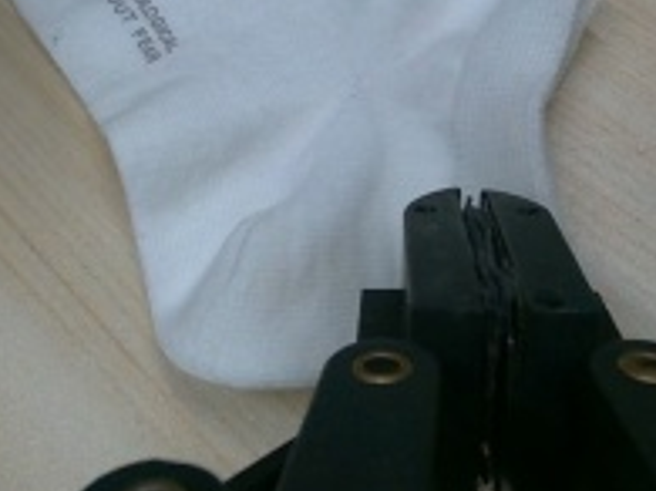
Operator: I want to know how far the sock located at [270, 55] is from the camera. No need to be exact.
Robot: 12cm
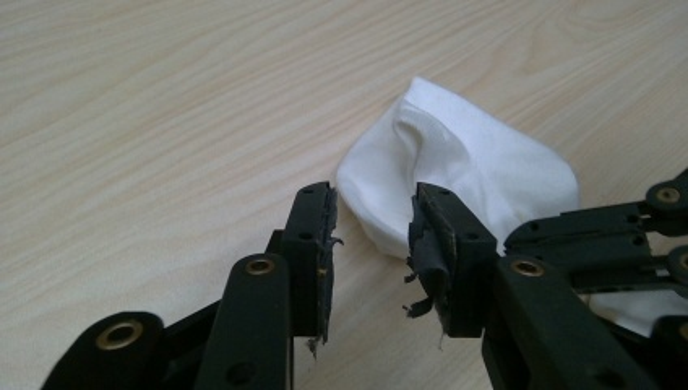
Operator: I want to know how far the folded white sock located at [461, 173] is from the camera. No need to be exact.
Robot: 13cm
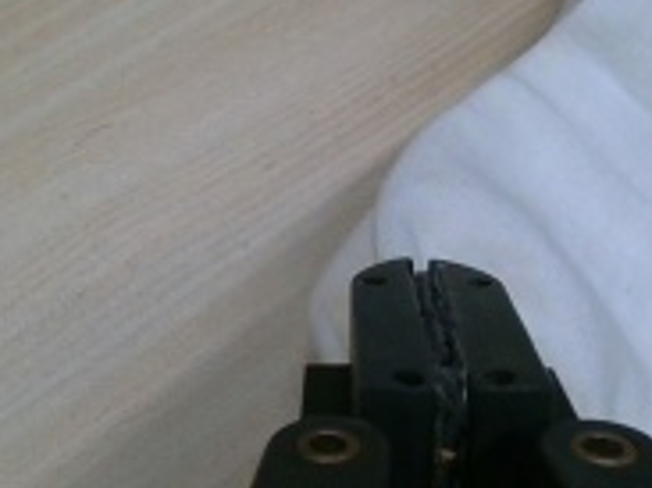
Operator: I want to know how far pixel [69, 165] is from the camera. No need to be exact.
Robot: 16cm
